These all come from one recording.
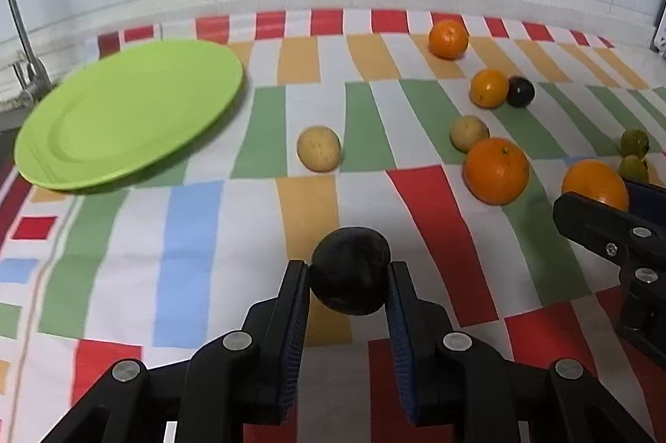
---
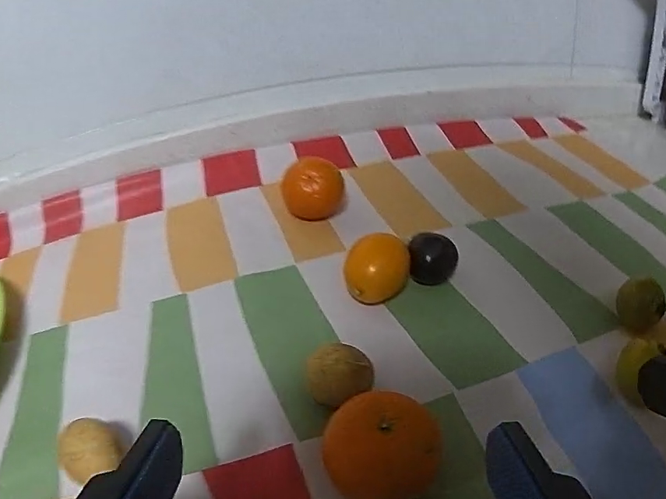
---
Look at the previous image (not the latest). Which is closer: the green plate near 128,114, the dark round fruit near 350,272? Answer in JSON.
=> {"estimate": "dark round fruit"}
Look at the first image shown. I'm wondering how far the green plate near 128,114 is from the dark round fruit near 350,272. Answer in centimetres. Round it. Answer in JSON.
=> {"estimate_cm": 26}
